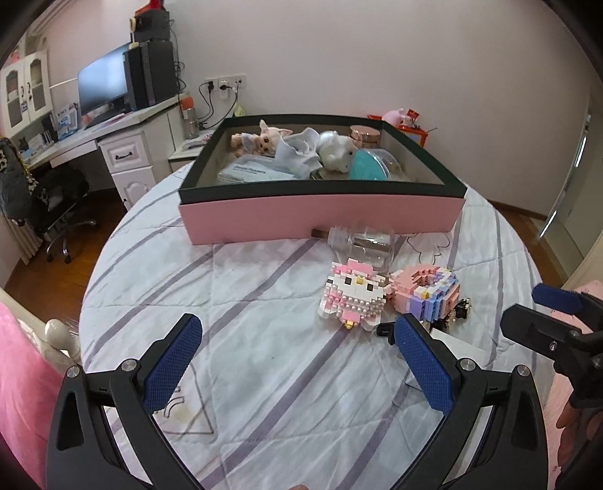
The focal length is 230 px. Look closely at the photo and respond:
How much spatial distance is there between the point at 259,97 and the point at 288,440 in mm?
1464

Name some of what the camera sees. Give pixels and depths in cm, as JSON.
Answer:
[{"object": "pink tray", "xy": [320, 217], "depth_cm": 20.0}, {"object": "pink-and-white brick cat", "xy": [354, 294], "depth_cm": 14.3}]

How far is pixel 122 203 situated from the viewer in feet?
4.760

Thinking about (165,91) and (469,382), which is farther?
(165,91)

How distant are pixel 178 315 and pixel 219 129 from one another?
26.7 centimetres

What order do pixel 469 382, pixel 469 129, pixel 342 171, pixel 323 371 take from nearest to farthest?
pixel 469 382 → pixel 323 371 → pixel 342 171 → pixel 469 129

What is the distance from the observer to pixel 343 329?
0.151 m

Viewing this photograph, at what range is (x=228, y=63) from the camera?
0.986 metres

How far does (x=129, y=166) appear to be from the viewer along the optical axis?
0.855 metres

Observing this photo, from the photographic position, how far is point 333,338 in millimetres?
146

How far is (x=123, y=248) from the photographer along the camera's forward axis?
19.2 centimetres

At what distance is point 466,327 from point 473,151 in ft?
6.117

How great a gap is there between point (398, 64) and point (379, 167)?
135.1 cm

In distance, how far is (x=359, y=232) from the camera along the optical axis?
20.2 centimetres

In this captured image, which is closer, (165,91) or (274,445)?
(274,445)

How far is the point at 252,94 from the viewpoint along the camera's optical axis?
1140mm

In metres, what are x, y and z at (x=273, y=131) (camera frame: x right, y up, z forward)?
(-0.039, 0.157, 0.292)

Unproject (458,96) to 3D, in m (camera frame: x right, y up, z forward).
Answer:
(1.067, 1.007, 1.058)
